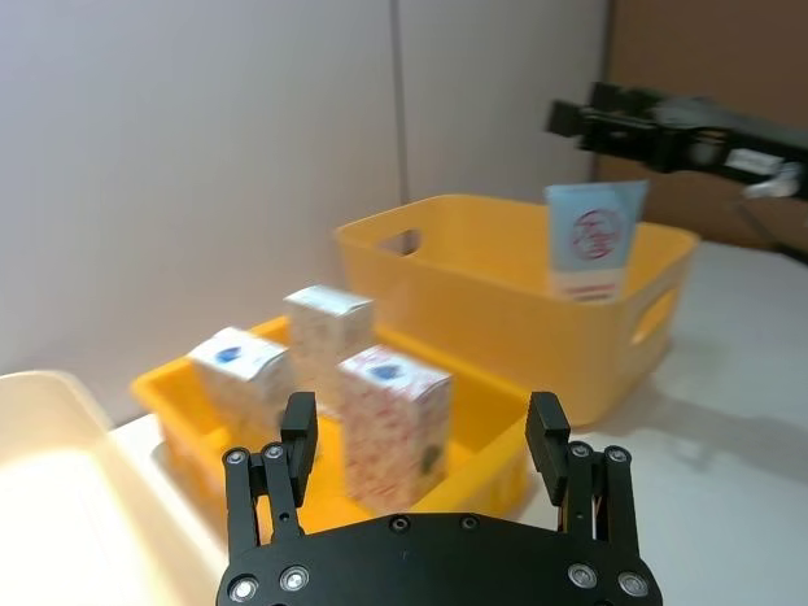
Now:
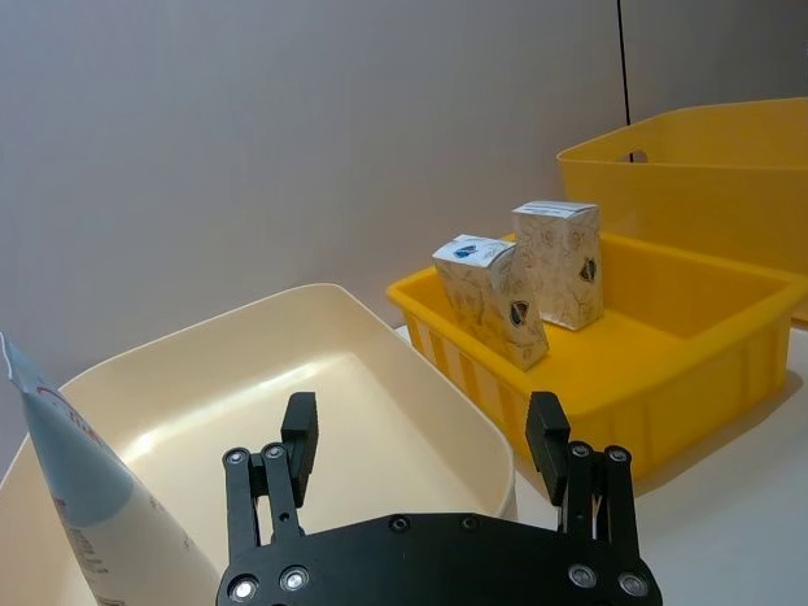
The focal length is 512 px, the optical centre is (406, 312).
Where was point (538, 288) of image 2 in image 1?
[311, 379]
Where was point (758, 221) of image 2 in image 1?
[509, 331]
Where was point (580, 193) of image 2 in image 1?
[357, 275]
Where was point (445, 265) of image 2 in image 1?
[205, 367]
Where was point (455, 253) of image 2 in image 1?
[218, 356]
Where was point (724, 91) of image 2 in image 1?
[484, 183]
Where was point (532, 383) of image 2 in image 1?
hidden
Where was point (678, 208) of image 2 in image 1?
[445, 307]
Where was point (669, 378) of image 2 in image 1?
hidden
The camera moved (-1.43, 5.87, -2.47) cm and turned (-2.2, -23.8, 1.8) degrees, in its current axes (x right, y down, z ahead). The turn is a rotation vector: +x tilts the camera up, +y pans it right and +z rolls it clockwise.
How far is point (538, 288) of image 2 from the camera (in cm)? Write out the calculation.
Same point in image 1: (311, 379)
Lens distortion: small
Corrected for the turn = (311, 379) rotated by (2.2, 23.8, -1.8) degrees = (529, 359)
Parallax in y = 359 − 288 = 71 px
Pixels from centre = 359 − 312 = 47 px
Depth = (focal length × move down − pixels from centre × move ahead) / parallax = (512 × 5.87 − 47 × (-2.47)) / 71 = (3005.44 − (-116.09)) / 71 = 3121.53 / 71 = 44.0 cm
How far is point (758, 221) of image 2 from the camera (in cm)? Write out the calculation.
Same point in image 1: (509, 331)
Lens distortion: small
Corrected for the turn = (509, 331) rotated by (2.2, 23.8, -1.8) degrees = (767, 305)
Parallax in y = 305 − 221 = 84 px
Pixels from centre = 305 − 312 = -7 px
Depth = (focal length × move down − pixels from centre × move ahead) / parallax = (512 × 5.87 − (-7) × (-2.47)) / 84 = (3005.44 − 17.29) / 84 = 2988.15 / 84 = 35.6 cm
